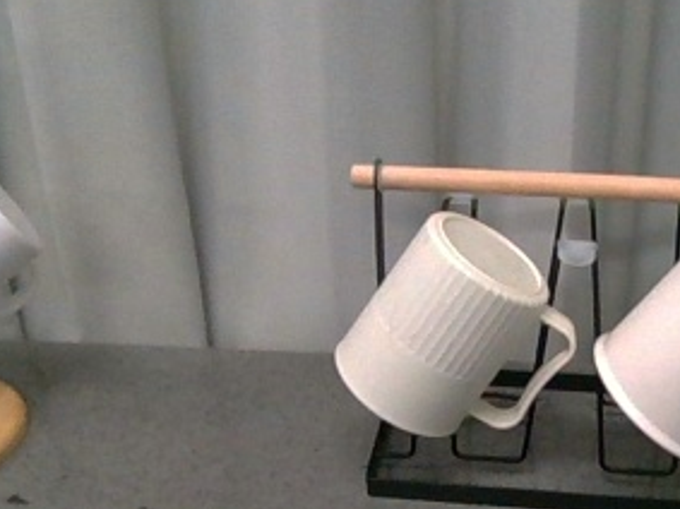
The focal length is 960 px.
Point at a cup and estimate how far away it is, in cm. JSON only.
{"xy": [457, 306], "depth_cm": 47.3}
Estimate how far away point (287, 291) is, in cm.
69.1
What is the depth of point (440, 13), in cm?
60.0
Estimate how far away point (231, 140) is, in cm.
63.8
